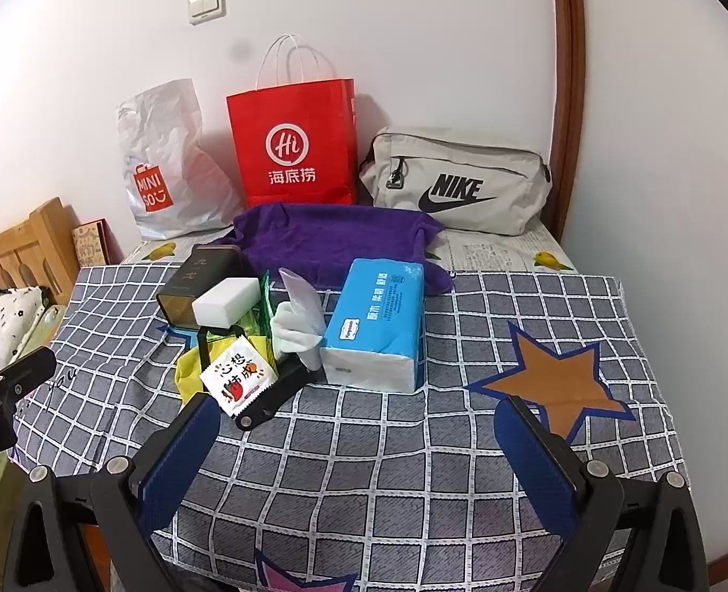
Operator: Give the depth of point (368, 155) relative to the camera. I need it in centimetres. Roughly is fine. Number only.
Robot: 66
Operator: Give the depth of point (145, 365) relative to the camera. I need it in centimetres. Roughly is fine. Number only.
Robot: 33
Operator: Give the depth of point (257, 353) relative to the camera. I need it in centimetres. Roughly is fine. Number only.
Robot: 31
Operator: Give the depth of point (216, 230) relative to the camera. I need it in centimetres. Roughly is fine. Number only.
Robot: 63
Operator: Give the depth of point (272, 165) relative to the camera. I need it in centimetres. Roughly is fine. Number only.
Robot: 59
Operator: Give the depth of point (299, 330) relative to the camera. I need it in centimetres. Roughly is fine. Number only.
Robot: 30
